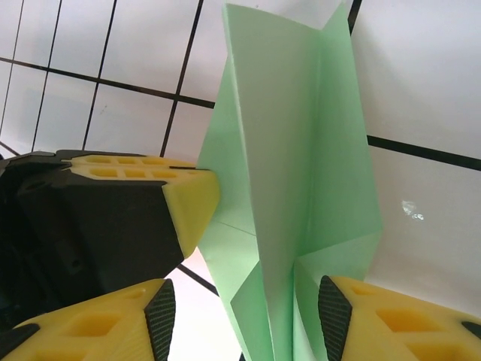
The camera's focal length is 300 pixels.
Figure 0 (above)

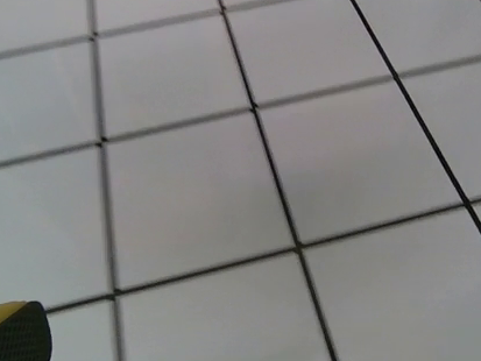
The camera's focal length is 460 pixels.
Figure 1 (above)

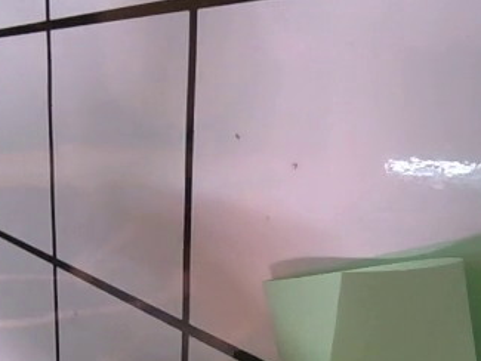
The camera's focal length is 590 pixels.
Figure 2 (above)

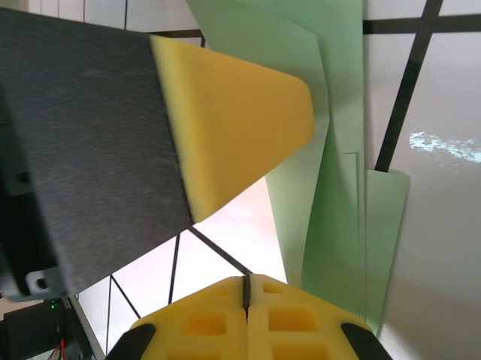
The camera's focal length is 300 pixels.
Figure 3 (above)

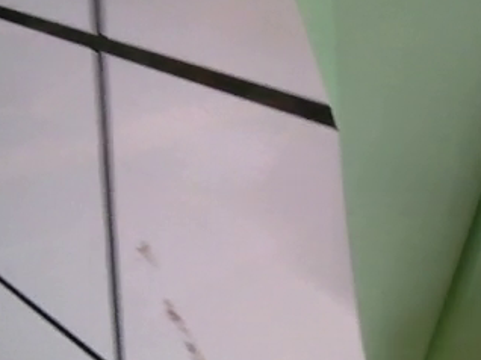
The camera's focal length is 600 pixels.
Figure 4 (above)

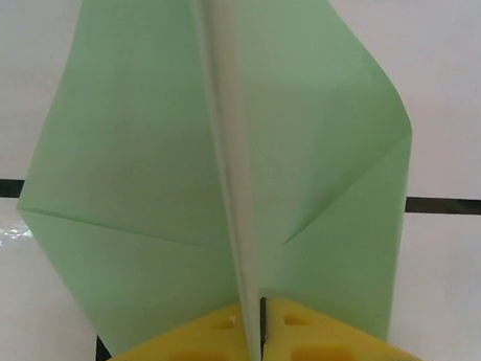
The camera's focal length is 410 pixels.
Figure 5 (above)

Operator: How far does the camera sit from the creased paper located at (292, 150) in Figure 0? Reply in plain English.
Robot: The camera is separated from the creased paper located at (292, 150) in Figure 0 by 12.1 cm.
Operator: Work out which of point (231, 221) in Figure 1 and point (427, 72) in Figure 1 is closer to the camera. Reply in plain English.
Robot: Of point (231, 221) in Figure 1 and point (427, 72) in Figure 1, the shallower in depth is point (231, 221) in Figure 1.
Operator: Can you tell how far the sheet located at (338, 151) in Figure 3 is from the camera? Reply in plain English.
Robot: The estimated depth of the sheet located at (338, 151) in Figure 3 from the camera is 9.6 cm.
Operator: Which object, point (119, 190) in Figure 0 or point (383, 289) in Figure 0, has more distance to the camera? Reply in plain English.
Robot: Checking point (119, 190) in Figure 0 against point (383, 289) in Figure 0, the farther from the camera turns out to be point (119, 190) in Figure 0.
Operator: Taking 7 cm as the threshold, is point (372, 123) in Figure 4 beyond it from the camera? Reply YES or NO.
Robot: YES
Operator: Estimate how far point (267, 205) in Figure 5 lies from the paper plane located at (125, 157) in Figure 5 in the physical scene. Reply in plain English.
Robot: Going straight from the paper plane located at (125, 157) in Figure 5 to point (267, 205) in Figure 5 covers 3.4 cm.
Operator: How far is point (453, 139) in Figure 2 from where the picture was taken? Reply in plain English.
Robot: Looking through the camera, point (453, 139) in Figure 2 is about 11.6 cm away.
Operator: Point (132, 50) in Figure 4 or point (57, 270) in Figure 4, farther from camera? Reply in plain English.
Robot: Of point (132, 50) in Figure 4 and point (57, 270) in Figure 4, the more distant from the viewpoint is point (57, 270) in Figure 4.
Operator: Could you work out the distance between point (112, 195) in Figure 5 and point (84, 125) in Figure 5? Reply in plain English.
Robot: Measured in 3D, the distance from point (112, 195) in Figure 5 to point (84, 125) in Figure 5 is 1.7 cm.
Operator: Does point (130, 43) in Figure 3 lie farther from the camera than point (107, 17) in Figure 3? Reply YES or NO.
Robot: NO
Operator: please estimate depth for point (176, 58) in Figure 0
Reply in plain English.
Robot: The camera sees point (176, 58) in Figure 0 at a depth of 19.6 cm.
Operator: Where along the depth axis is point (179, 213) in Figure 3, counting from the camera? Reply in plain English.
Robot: Point (179, 213) in Figure 3 is at a depth of 5.8 cm.
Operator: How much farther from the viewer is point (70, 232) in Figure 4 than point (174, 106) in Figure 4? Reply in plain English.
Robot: With point (174, 106) in Figure 4 set to zero depth, point (70, 232) in Figure 4 sits at 5.1 cm.
